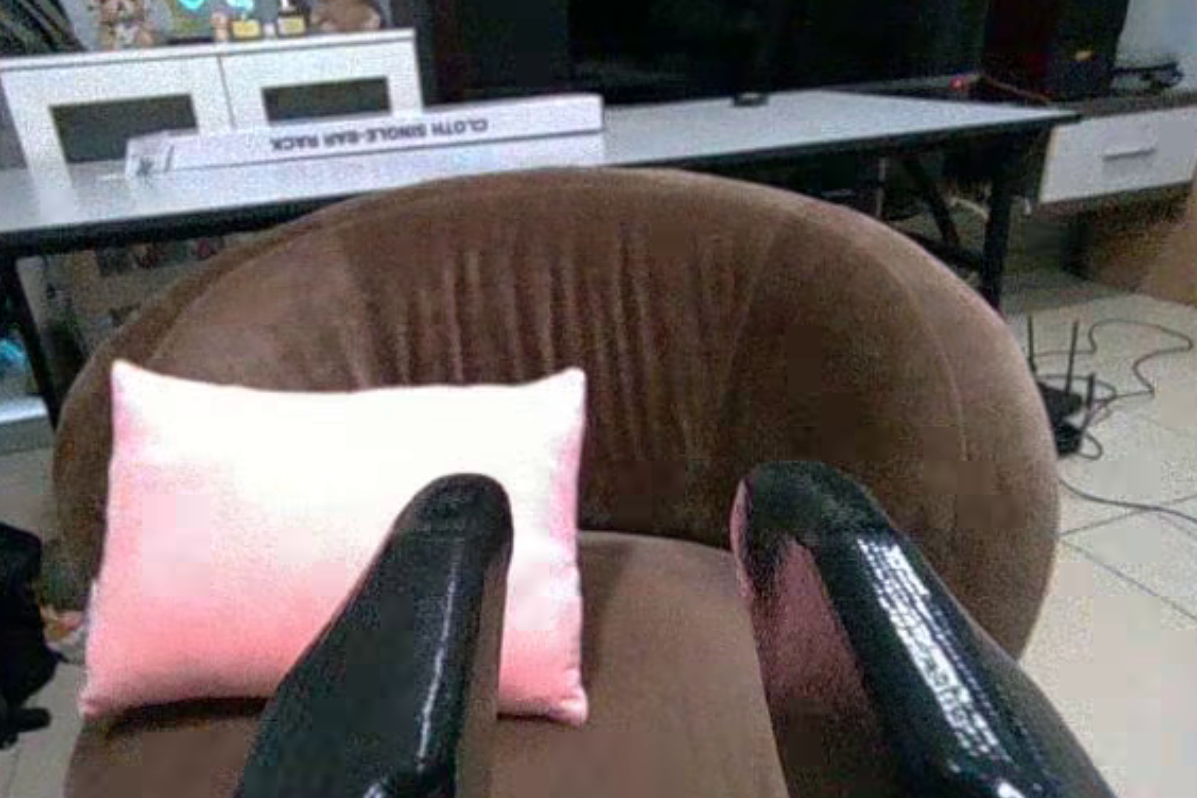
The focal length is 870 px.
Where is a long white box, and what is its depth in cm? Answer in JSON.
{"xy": [565, 113], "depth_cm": 136.6}
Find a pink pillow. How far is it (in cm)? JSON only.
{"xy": [255, 501], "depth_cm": 65.6}
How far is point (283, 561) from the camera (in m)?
0.641
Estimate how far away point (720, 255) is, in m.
0.862
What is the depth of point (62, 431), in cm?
75.8
